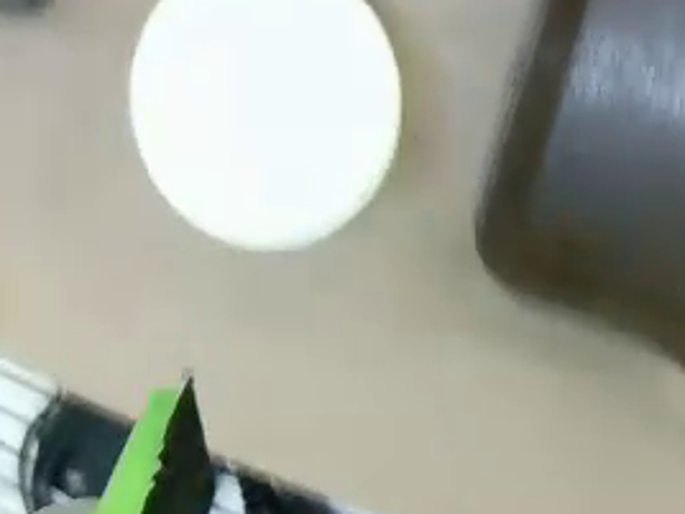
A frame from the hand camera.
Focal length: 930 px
Distance from camera: which is greater, the point at (423,67) or the point at (93,459)? Answer: point at (93,459)
Distance from camera: which is greater, the point at (653,152) or the point at (369,428)? Answer: point at (369,428)
Distance from camera: which is greater, the point at (77,269) or the point at (650,389)? Answer: point at (77,269)
The point at (330,318) is how far from the camera? In inches, please. A rough figure will do. Number only. Answer: 17
Checking: how far is the point at (423,67) from the point at (653,152)? In inches, please. A rough figure will do. Number only. Answer: 4
Not the pixel distance, the real one: how far is the point at (650,389) from the point at (77,269)? In inches, please. A rough figure will do. Number only. Answer: 11
Now find how far the point at (369,428) is from the point at (330,318). In inches, please. A rough figure will do. Number only. Answer: 2
